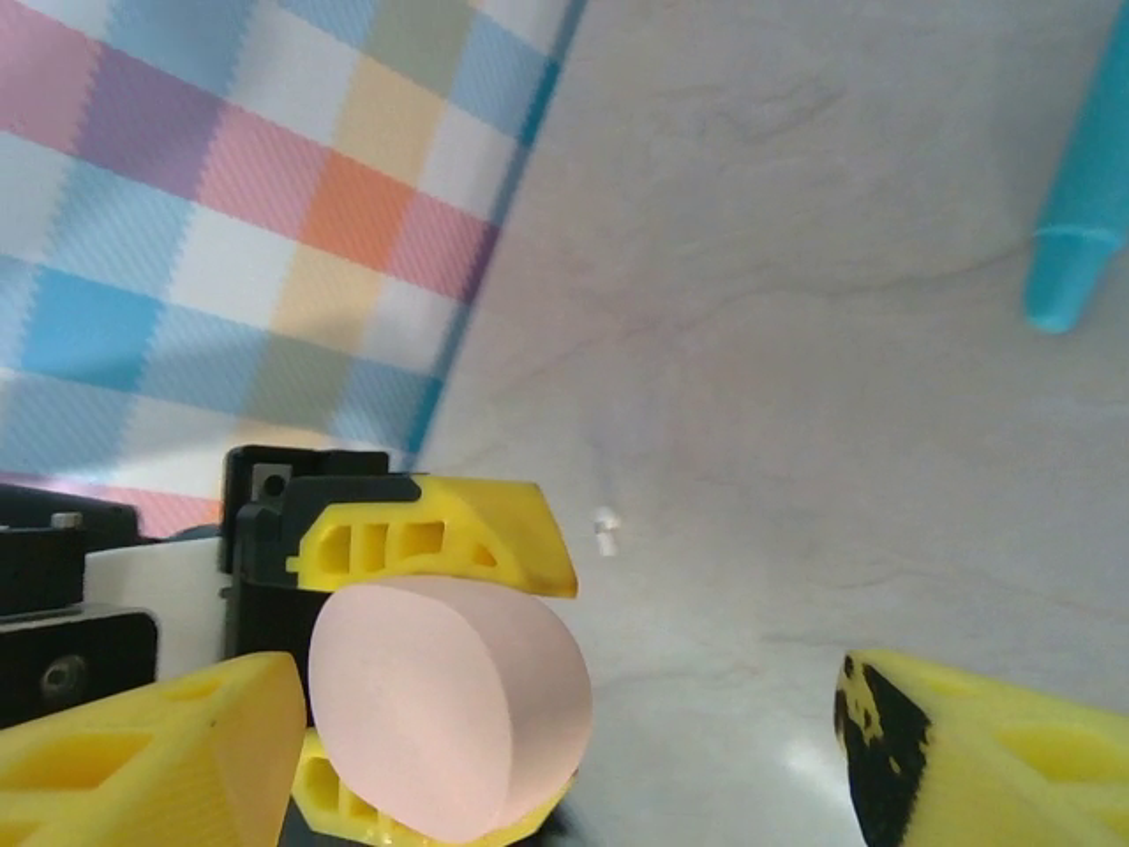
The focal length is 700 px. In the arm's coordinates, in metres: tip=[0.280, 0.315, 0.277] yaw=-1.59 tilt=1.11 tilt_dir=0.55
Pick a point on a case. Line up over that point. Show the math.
Case: pixel (450, 706)
Where the gripper would land: (1091, 697)
Gap right in the picture: about -0.028 m
Gap up in the picture: about -0.003 m
Picture right, in the arm's axes = (cos(yaw), sin(yaw)) = (cos(-1.59), sin(-1.59)) = (-0.019, -1.000)
Picture up, in the arm's axes = (-sin(yaw), cos(yaw)) = (1.000, -0.019)
Move = gap right * picture right + gap up * picture up = -0.028 * (-0.019, -1.000) + (-0.003) * (1.000, -0.019) = (-0.002, 0.028) m
Goal = tip + move = (0.280, 0.315) + (-0.002, 0.028) = (0.278, 0.343) m
Length of the move = sqrt((-0.002)^2 + 0.028^2) = 0.028 m
Lined up already (within 0.02 m)? 0.028 >= 0.02, so no
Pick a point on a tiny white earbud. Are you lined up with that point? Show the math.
Tiny white earbud: pixel (605, 530)
Where the gripper would land: (1091, 697)
Gap right in the picture: about -0.249 m
Gap up in the picture: about 0.111 m
Picture right, in the arm's axes = (cos(yaw), sin(yaw)) = (cos(-1.59), sin(-1.59)) = (-0.019, -1.000)
Picture up, in the arm's axes = (-sin(yaw), cos(yaw)) = (1.000, -0.019)
Move = gap right * picture right + gap up * picture up = -0.249 * (-0.019, -1.000) + 0.111 * (1.000, -0.019) = (0.116, 0.247) m
Goal = tip + move = (0.280, 0.315) + (0.116, 0.247) = (0.396, 0.562) m
Length of the move = sqrt(0.116^2 + 0.247^2) = 0.273 m
Lined up (within 0.02 m)? 0.273 >= 0.02, so no
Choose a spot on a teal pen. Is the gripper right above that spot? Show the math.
Teal pen: pixel (1080, 247)
Where the gripper would land: (1091, 697)
Gap right in the picture: about 0.045 m
Gap up in the picture: about 0.162 m
Picture right, in the arm's axes = (cos(yaw), sin(yaw)) = (cos(-1.59), sin(-1.59)) = (-0.019, -1.000)
Picture up, in the arm's axes = (-sin(yaw), cos(yaw)) = (1.000, -0.019)
Move = gap right * picture right + gap up * picture up = 0.045 * (-0.019, -1.000) + 0.162 * (1.000, -0.019) = (0.161, -0.048) m
Goal = tip + move = (0.280, 0.315) + (0.161, -0.048) = (0.441, 0.267) m
Length of the move = sqrt(0.161^2 + (-0.048)^2) = 0.168 m
Lined up (within 0.02 m)? 0.168 >= 0.02, so no
